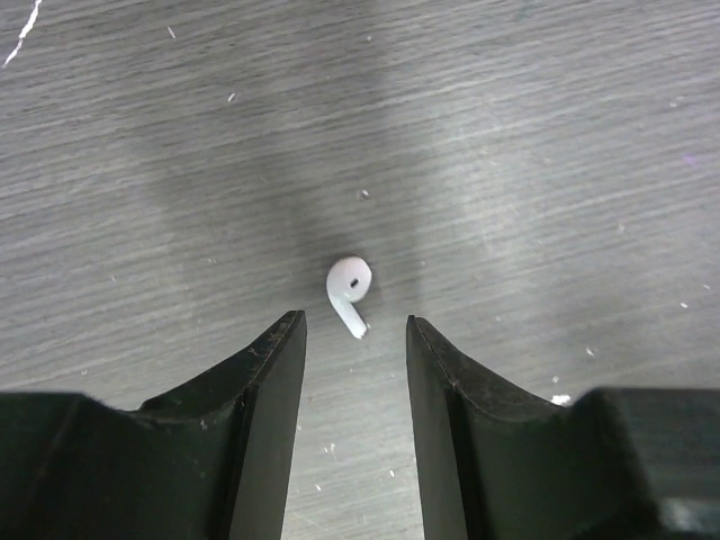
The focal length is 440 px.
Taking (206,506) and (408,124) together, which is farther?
(408,124)

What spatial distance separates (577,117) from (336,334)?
0.119 meters

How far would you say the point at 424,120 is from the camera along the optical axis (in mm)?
150

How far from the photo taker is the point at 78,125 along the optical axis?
14.0 centimetres

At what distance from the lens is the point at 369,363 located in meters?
0.182

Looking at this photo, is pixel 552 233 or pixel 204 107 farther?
pixel 552 233

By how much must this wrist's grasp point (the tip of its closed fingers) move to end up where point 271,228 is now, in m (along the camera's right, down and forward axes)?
(-0.030, -0.032, 0.009)

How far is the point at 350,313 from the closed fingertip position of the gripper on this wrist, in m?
0.020

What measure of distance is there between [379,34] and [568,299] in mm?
125

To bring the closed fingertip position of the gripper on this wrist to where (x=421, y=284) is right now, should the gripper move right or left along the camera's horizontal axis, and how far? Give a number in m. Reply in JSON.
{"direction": "right", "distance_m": 0.026}

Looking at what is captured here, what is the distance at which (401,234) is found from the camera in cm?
16.4

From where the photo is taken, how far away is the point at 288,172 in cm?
15.2

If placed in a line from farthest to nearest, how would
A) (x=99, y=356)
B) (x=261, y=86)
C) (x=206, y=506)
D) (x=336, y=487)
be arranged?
(x=336, y=487), (x=99, y=356), (x=261, y=86), (x=206, y=506)

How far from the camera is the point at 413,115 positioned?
0.149 meters

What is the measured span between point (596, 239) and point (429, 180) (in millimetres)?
73

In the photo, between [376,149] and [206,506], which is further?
[376,149]

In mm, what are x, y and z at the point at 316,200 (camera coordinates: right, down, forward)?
(-15, -25, 156)

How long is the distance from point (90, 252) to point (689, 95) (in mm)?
220

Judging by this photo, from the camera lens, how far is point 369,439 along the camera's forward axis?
0.642 ft

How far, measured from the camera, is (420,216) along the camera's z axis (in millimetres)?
162

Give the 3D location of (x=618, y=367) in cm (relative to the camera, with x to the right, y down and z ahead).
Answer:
(11.5, 4.3, 19.6)

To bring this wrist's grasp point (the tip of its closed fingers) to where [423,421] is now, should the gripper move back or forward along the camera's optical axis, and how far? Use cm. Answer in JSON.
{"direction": "back", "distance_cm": 4.2}

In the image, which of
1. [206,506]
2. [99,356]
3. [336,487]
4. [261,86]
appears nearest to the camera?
[206,506]

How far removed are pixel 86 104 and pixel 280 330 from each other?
0.314 feet

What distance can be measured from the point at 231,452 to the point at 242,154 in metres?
0.109

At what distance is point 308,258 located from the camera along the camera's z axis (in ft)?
0.536

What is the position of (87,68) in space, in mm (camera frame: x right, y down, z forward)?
(-84, -63, 135)
